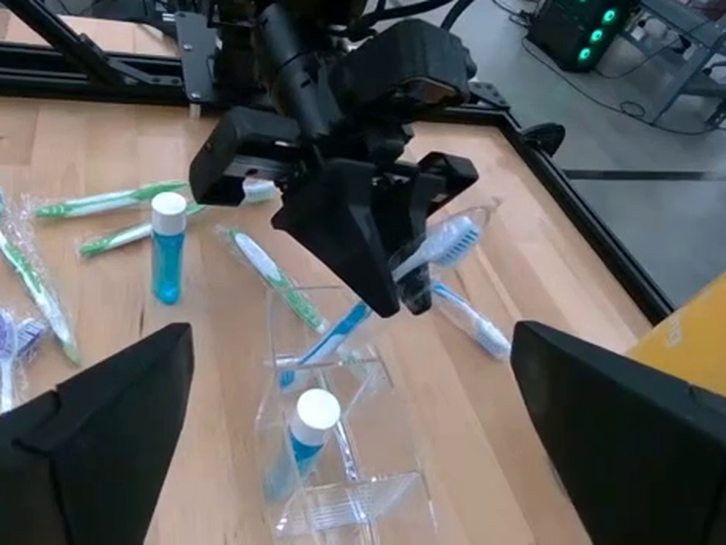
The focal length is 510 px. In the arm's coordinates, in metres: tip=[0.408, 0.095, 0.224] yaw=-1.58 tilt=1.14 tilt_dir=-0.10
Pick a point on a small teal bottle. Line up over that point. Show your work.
Small teal bottle: pixel (167, 200)
Where the gripper would land: below the image
Offset right in the image: about -0.080 m
Offset up in the image: about 0.201 m
Image right, in the arm's axes = (cos(yaw), sin(yaw)) = (cos(-1.58), sin(-1.58)) = (-0.009, -1.000)
Image up, in the arm's axes = (-sin(yaw), cos(yaw)) = (1.000, -0.009)
Move = offset right * image right + offset up * image up = -0.080 * (-0.009, -1.000) + 0.201 * (1.000, -0.009) = (0.202, 0.078) m
Target = tip + move = (0.408, 0.095) + (0.202, 0.078) = (0.610, 0.173) m
Length of the move = sqrt(0.202^2 + 0.078^2) = 0.217 m
Lined up before the move (within 0.02 m)? 0.217 >= 0.02, so no
